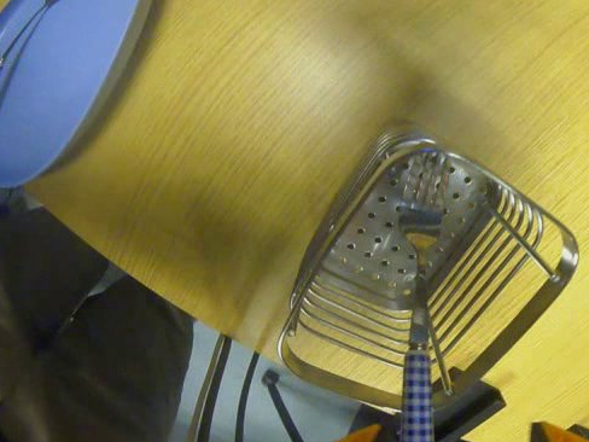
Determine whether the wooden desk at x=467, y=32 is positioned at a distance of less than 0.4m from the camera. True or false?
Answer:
True.
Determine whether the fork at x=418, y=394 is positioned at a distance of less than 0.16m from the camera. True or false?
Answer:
True.
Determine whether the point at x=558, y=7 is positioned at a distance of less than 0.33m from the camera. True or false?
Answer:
True.
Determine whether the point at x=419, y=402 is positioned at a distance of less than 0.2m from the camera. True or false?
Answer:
True.
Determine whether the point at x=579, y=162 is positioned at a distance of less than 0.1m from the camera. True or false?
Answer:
False.
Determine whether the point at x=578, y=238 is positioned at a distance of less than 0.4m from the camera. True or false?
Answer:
True.
